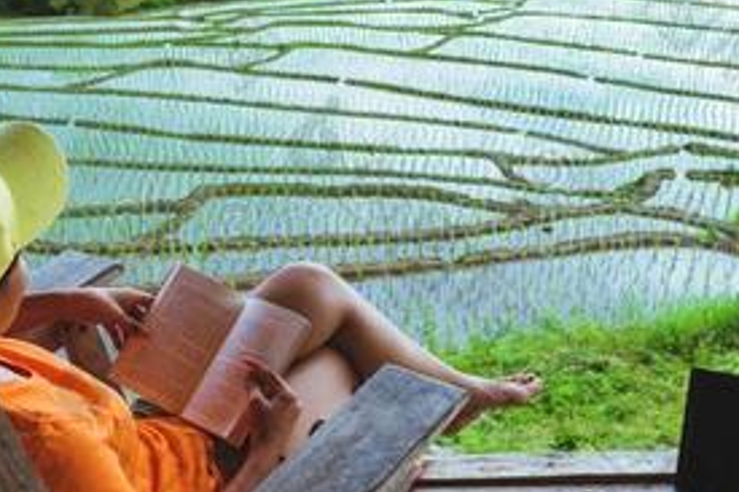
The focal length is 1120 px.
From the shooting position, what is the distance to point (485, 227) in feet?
16.4

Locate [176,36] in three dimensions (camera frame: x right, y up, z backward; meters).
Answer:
(-1.76, 1.91, -10.13)

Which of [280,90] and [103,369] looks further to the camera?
[280,90]

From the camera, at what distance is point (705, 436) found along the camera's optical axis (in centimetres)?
212

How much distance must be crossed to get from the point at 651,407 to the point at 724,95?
534 centimetres

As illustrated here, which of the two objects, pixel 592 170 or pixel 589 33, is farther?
pixel 589 33

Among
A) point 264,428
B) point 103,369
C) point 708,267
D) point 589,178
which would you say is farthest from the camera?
point 589,178

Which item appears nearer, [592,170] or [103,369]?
[103,369]

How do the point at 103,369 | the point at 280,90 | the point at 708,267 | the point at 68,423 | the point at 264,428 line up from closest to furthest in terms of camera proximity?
the point at 68,423 < the point at 264,428 < the point at 103,369 < the point at 708,267 < the point at 280,90

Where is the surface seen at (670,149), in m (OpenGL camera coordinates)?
(1.76, 0.57, -6.45)

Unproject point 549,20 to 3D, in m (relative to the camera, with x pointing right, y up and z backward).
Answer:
(1.75, 2.19, -10.70)

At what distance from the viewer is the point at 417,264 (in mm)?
4541

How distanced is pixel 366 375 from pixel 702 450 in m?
0.66

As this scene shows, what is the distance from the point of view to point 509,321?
4020 millimetres

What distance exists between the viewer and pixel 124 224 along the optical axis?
197 inches

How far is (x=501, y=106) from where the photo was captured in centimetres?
743

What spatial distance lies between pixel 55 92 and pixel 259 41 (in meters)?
2.32

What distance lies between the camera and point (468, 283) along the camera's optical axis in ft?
14.4

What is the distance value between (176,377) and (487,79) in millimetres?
6629

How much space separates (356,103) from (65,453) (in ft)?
20.4

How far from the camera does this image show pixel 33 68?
8.68 metres

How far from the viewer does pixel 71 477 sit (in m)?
1.32

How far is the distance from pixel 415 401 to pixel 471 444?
1231 millimetres
